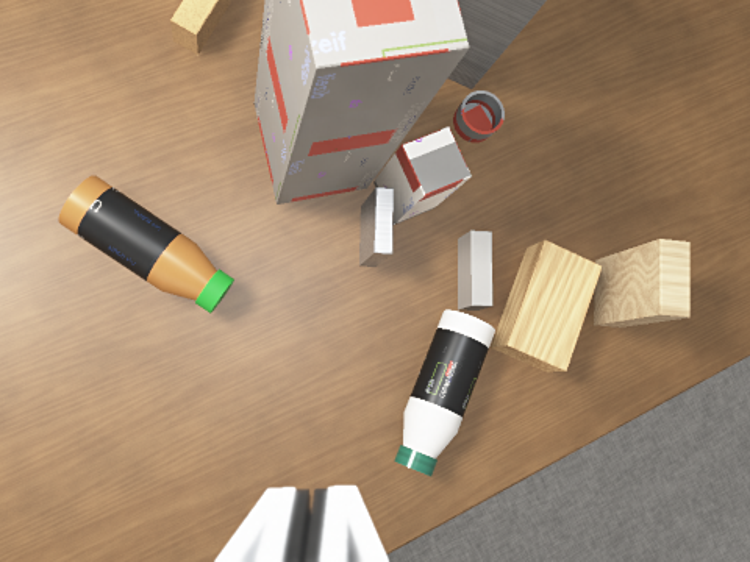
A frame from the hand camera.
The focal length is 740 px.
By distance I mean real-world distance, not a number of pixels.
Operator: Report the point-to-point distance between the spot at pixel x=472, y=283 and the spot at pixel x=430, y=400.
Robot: roughly 9.5 cm
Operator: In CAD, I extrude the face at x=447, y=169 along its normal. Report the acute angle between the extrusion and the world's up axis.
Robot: roughly 0 deg
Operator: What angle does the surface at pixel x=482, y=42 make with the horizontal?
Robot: roughly 90 deg
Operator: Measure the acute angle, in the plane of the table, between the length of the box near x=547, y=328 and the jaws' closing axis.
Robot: roughly 66 deg
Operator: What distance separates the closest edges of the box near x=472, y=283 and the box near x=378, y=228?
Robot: roughly 6.8 cm
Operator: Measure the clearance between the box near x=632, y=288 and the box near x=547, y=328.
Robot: roughly 1.3 cm
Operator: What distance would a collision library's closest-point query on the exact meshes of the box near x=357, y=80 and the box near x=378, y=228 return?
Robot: roughly 1.4 cm
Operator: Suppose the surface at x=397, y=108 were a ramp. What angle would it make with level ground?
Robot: roughly 90 deg
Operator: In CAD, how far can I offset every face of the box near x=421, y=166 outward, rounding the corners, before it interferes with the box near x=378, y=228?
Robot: roughly 0.6 cm
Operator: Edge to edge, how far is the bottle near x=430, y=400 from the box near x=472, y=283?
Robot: roughly 0.9 cm
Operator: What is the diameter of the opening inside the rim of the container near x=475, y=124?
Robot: roughly 3.2 cm
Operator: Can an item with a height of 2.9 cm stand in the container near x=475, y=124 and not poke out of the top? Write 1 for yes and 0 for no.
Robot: 0
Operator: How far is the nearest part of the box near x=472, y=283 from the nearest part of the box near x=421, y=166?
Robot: roughly 3.1 cm
